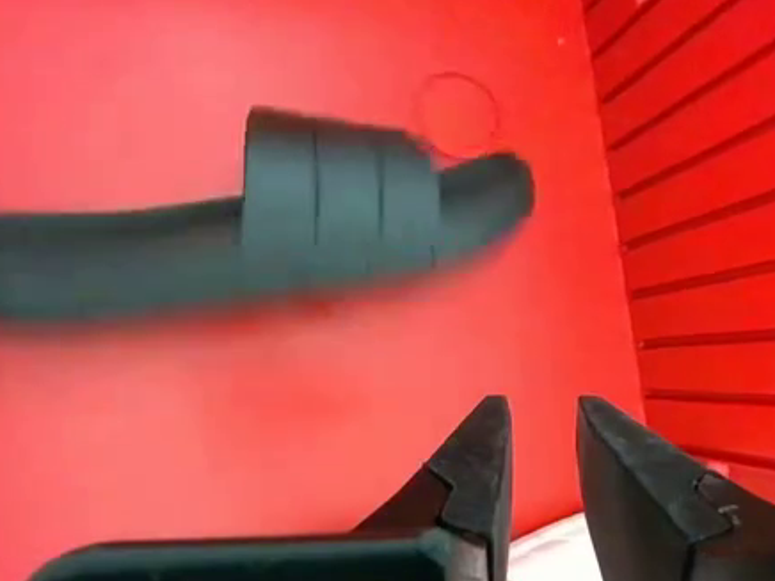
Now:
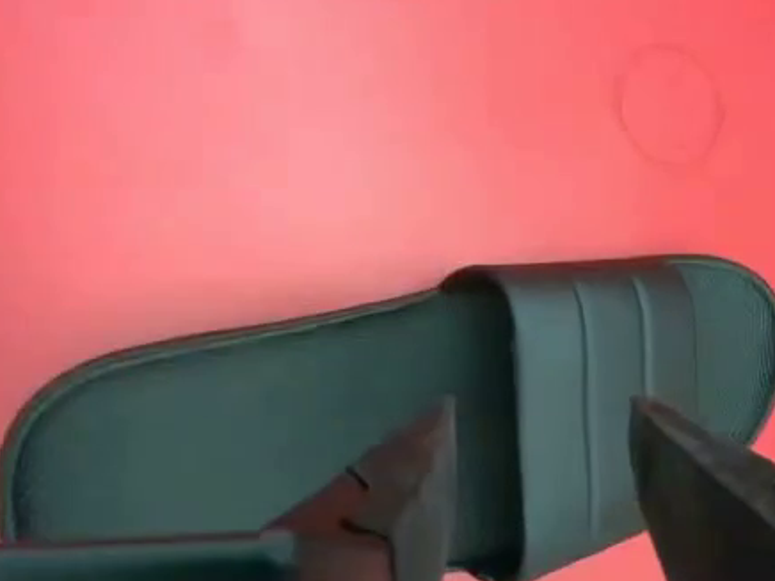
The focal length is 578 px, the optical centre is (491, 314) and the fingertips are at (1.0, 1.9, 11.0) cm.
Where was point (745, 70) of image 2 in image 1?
[520, 91]
